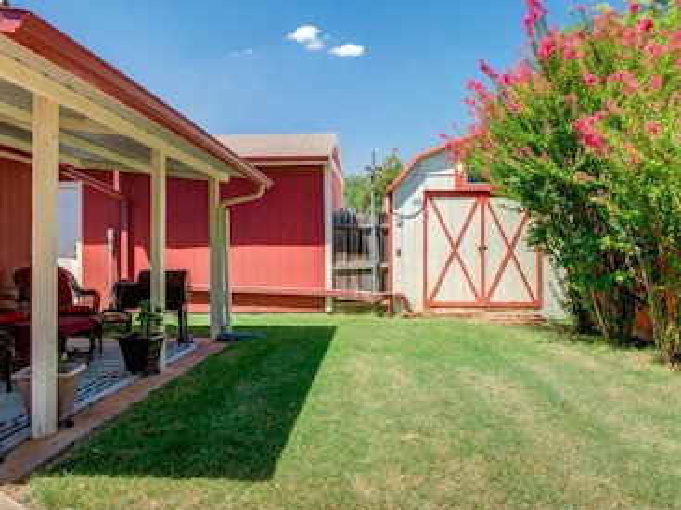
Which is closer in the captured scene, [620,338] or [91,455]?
[91,455]

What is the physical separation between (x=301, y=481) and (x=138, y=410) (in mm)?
1792

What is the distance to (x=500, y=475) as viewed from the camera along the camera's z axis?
9.89ft

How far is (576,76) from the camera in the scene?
21.0 feet

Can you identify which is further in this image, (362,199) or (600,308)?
(362,199)

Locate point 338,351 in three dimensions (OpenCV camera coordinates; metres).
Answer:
(-0.01, 1.05, 6.59)

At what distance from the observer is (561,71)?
21.3 feet

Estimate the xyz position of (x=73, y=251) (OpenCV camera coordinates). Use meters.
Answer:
(-4.78, -0.08, 10.91)

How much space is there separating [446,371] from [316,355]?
147 centimetres

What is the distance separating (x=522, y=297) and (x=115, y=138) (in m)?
6.72

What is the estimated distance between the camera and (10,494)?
292 cm

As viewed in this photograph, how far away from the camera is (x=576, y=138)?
658 cm

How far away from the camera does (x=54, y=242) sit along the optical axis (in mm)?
3640

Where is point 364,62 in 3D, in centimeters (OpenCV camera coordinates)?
(74, -573, 1754)

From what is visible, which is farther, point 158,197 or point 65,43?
point 158,197

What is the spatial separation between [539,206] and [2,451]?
5.84 meters

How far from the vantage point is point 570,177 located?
6359 mm

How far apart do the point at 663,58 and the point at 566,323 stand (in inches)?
179

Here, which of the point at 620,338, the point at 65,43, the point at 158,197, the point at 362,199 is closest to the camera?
the point at 65,43

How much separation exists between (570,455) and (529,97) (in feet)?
15.1

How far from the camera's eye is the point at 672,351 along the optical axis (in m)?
5.74

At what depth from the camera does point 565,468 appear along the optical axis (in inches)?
122

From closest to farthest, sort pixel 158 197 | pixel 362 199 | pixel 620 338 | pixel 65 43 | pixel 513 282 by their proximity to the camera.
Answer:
pixel 65 43, pixel 158 197, pixel 620 338, pixel 513 282, pixel 362 199
